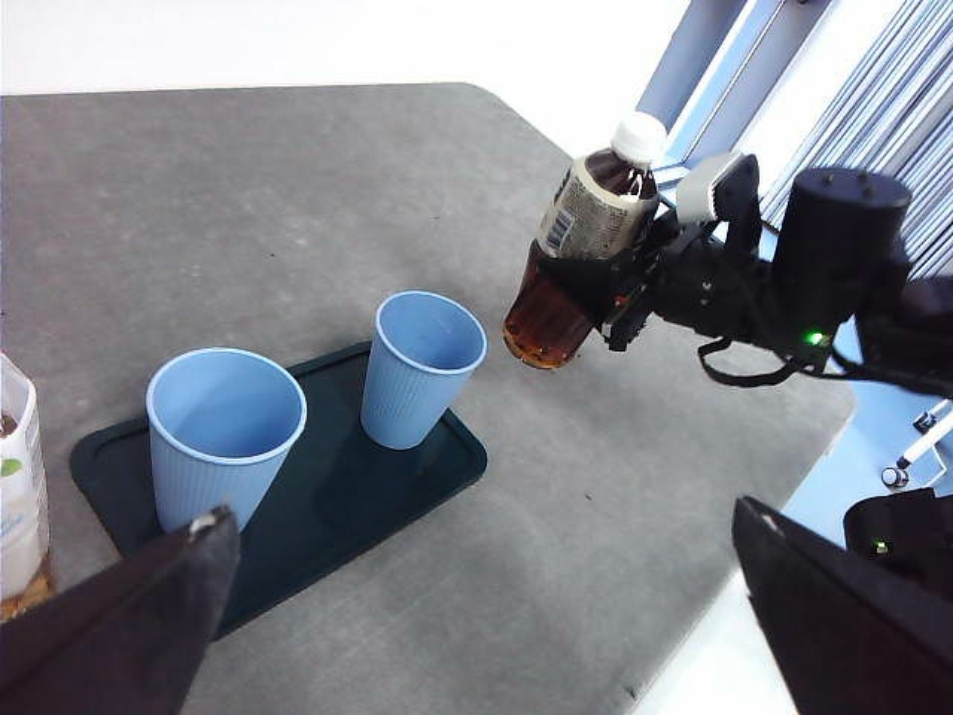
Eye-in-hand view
After rotating the image 180 degrees, does the bottle at (x=603, y=207) appear to the left of the blue cup at (x=428, y=346)?
yes
If this photo were flipped upside down, would the bottle at (x=603, y=207) appear below the blue cup at (x=428, y=346)?
yes
The arm sets a ruler down so it separates the bottle at (x=603, y=207) from the blue cup at (x=428, y=346). Which side of the ruler is the blue cup at (x=428, y=346) on in the image, right or left?
left
